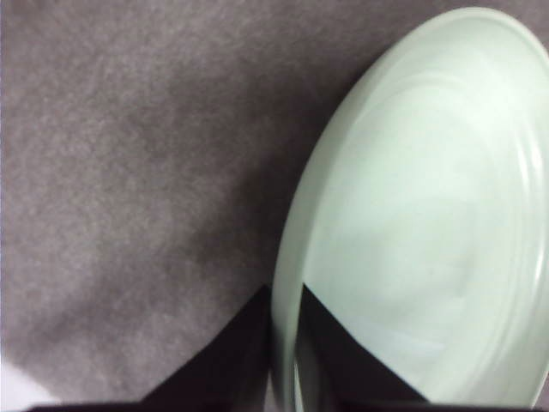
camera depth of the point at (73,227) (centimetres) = 13
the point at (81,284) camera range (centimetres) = 13
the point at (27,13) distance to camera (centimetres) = 11
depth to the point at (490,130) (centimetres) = 17
